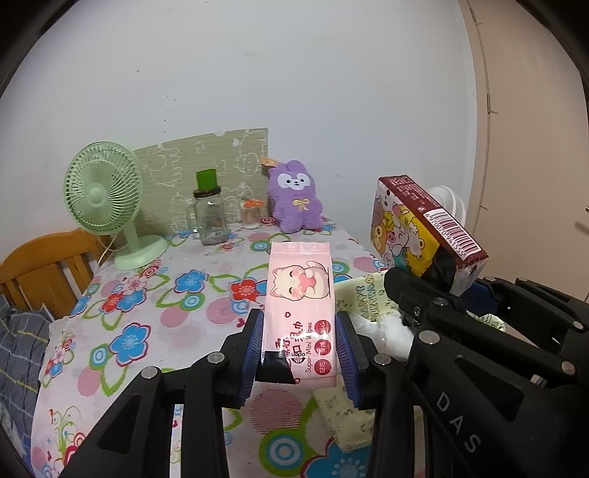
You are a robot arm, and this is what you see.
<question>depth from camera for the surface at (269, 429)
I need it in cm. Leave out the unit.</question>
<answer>18.6</answer>
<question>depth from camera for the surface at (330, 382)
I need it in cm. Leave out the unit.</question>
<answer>10.3</answer>
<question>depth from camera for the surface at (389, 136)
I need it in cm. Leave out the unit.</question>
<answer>69.8</answer>
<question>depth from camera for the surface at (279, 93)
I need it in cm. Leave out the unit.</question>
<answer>53.9</answer>
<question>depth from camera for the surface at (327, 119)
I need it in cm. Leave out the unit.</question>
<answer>61.8</answer>
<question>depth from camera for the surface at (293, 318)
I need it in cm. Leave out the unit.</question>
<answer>11.9</answer>
